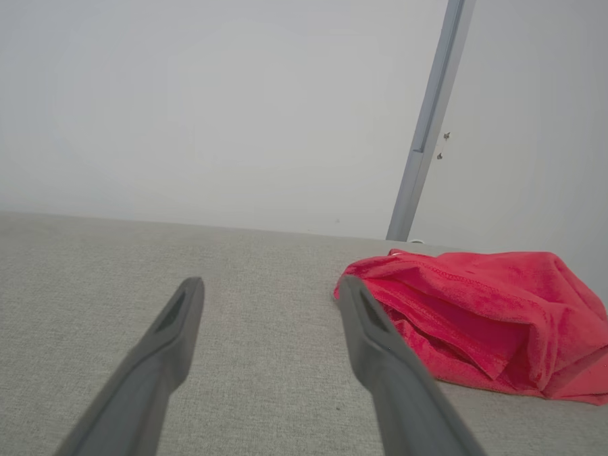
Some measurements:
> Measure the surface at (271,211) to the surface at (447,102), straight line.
0.395 m
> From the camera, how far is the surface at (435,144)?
0.699 m
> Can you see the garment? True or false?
true
